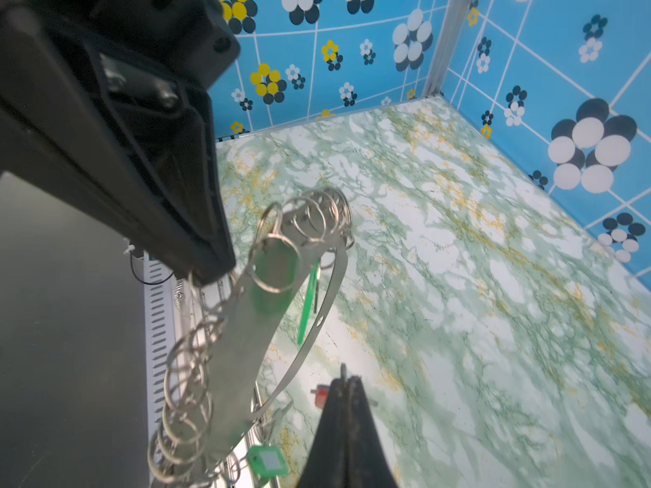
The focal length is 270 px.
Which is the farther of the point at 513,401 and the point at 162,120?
the point at 513,401

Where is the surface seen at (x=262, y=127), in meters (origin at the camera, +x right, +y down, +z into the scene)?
(-0.173, -0.311, 0.776)

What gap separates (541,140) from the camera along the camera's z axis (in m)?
0.620

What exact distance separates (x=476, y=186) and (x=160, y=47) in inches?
26.00

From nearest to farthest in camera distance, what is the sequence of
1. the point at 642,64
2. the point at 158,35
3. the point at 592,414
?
1. the point at 158,35
2. the point at 592,414
3. the point at 642,64

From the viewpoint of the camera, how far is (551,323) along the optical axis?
442 mm

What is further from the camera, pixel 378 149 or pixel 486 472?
pixel 378 149

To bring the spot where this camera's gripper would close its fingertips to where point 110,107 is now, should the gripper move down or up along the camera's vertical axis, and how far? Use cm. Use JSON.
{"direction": "up", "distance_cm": 8.5}

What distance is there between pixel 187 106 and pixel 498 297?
0.525 meters

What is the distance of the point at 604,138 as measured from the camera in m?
0.508

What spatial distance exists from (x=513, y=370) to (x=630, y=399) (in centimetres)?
17.3

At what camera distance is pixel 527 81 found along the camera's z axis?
24.19 inches

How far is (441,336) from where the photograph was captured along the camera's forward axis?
0.431 m

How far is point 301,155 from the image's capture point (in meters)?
0.659

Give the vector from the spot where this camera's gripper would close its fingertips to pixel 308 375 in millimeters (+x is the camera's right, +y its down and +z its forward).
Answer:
(-27, 129, 306)

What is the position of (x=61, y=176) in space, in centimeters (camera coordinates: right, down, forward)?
(-7.9, -1.9, 8.7)

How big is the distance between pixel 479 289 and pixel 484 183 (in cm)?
27.6

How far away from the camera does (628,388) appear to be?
39.1 cm

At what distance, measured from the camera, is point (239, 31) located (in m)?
0.597

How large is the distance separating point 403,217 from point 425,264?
10.9 cm

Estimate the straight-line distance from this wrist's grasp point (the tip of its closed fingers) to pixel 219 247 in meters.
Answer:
0.066

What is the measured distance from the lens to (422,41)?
0.759 metres

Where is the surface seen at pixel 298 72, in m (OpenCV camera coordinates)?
(-0.067, -0.418, 0.703)

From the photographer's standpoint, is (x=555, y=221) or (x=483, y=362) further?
(x=555, y=221)

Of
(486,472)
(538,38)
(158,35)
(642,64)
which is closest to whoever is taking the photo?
(158,35)

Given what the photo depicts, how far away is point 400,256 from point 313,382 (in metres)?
0.254

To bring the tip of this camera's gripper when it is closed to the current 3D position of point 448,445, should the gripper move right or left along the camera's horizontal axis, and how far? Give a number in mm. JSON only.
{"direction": "right", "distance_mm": 157}
